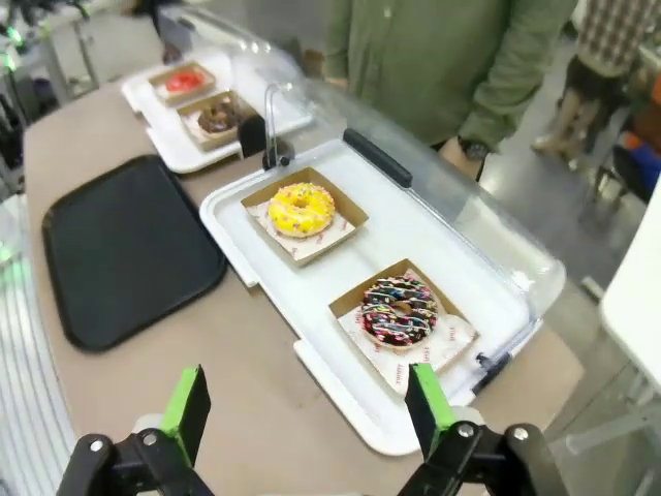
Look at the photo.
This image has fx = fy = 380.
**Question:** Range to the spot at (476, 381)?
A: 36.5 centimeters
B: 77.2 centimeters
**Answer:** A: 36.5 centimeters

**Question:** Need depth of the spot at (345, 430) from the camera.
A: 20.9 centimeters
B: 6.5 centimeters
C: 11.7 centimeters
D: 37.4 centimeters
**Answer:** D: 37.4 centimeters

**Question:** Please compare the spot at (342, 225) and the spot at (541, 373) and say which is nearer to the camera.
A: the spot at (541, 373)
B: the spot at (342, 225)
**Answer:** A: the spot at (541, 373)

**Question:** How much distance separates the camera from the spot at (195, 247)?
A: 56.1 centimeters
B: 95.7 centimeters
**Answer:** A: 56.1 centimeters

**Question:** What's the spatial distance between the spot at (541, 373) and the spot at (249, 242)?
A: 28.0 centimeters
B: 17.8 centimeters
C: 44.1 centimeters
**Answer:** C: 44.1 centimeters

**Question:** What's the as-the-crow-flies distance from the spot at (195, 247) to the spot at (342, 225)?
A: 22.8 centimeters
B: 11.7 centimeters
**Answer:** A: 22.8 centimeters

